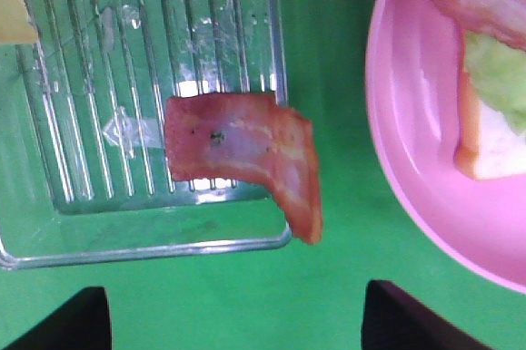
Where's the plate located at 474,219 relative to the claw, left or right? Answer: right
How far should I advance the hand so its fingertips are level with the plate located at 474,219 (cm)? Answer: approx. 10 cm
